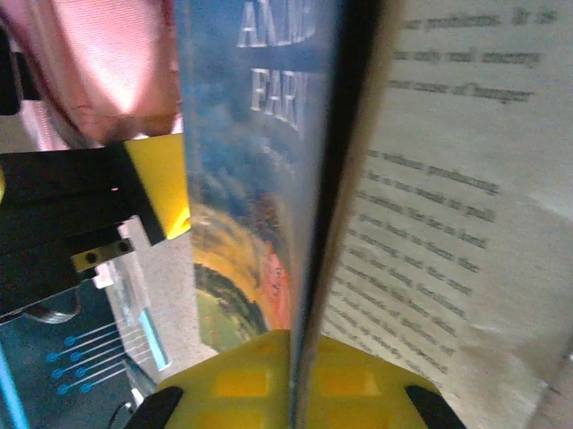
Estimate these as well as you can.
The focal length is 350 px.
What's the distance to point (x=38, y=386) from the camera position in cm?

71.4

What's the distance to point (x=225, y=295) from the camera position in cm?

16.9

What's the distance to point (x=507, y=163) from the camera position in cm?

8.1

